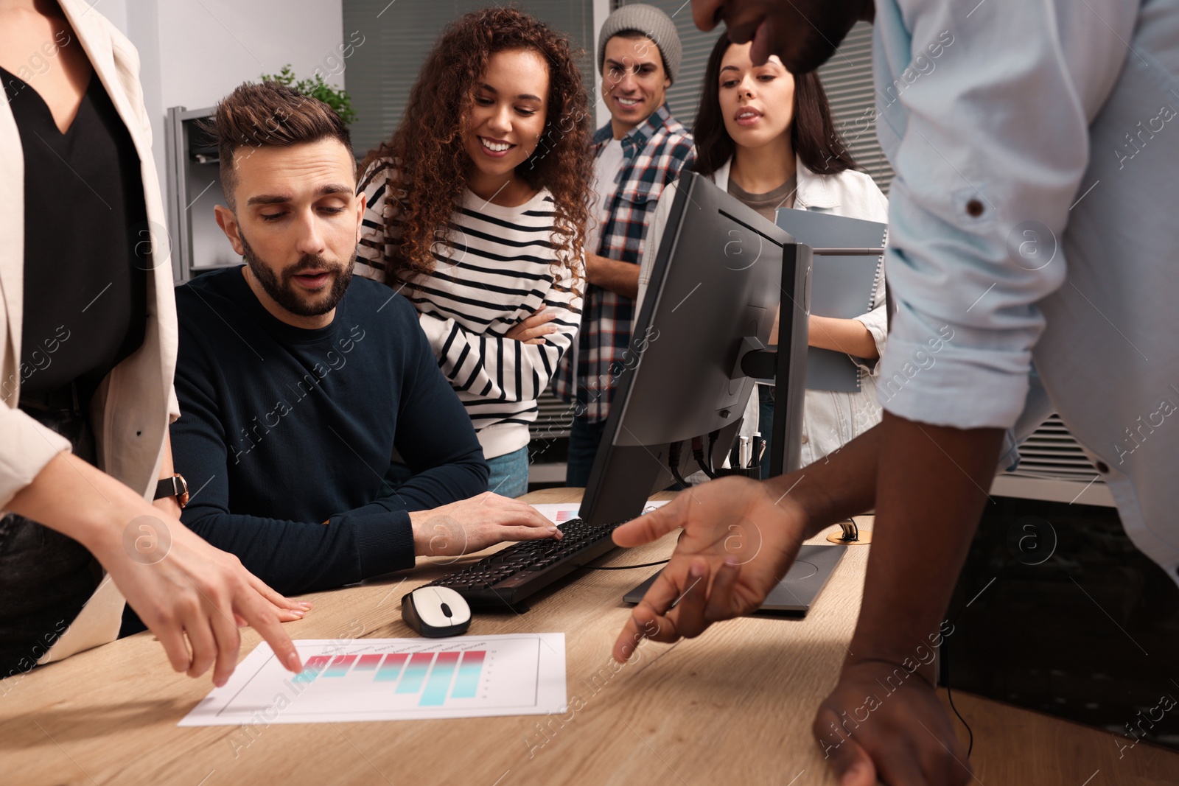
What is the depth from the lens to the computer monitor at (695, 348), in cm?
88.1
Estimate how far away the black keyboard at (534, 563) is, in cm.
95.4
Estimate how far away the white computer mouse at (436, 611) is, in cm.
80.6
